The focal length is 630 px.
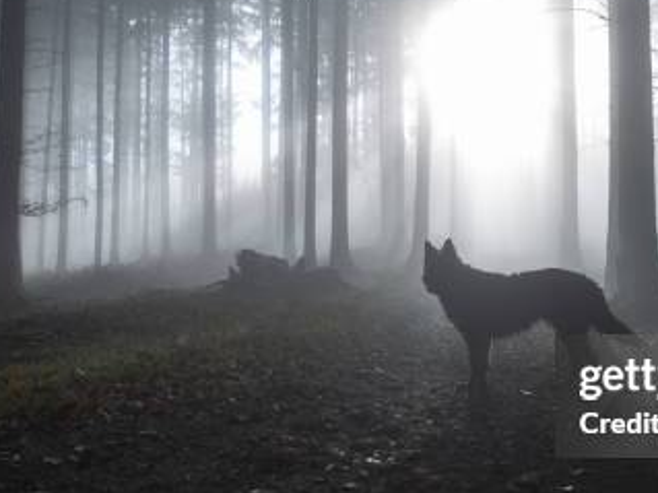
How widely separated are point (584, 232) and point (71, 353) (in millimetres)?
35407

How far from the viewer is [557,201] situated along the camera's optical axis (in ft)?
102

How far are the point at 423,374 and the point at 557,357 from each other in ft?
7.16

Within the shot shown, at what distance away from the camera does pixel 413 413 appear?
725 centimetres

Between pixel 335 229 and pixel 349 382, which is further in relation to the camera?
pixel 335 229

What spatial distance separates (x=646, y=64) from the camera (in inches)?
456

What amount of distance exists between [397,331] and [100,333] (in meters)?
5.21

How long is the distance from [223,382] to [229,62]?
131 feet

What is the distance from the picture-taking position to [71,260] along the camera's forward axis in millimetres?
75446

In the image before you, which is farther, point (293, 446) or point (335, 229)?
point (335, 229)

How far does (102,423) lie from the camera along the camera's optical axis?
251 inches

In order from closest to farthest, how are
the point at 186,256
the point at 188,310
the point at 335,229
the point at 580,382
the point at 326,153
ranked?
the point at 580,382 < the point at 188,310 < the point at 335,229 < the point at 186,256 < the point at 326,153

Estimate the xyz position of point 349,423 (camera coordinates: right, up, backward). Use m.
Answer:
(0.25, -1.95, -6.96)

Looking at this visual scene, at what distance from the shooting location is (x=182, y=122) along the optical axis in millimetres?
52375

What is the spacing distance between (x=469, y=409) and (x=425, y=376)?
6.71 ft

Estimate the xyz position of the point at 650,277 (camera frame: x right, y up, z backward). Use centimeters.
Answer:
(608, -58, -1112)

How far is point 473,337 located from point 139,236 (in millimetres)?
59513

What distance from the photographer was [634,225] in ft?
37.6

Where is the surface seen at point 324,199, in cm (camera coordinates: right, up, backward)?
(-11, 449, -6187)

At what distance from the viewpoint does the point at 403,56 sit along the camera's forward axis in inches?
1311

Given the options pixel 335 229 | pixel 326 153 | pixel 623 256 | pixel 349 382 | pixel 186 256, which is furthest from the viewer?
pixel 326 153

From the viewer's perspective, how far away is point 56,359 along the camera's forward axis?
30.2 ft

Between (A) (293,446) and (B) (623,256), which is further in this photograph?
(B) (623,256)
